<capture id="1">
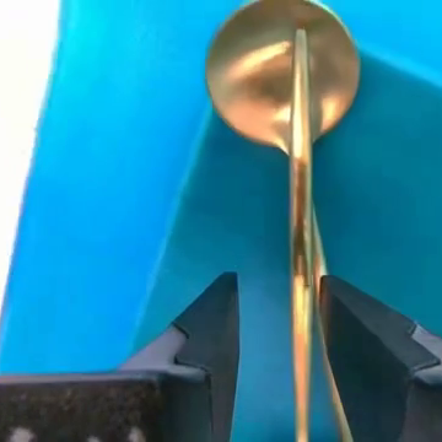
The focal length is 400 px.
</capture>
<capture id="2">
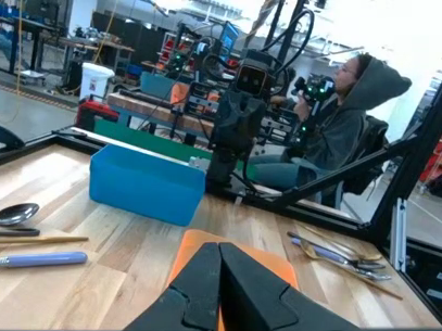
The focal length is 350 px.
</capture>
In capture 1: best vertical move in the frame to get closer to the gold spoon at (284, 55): up
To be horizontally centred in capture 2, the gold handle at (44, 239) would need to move right.
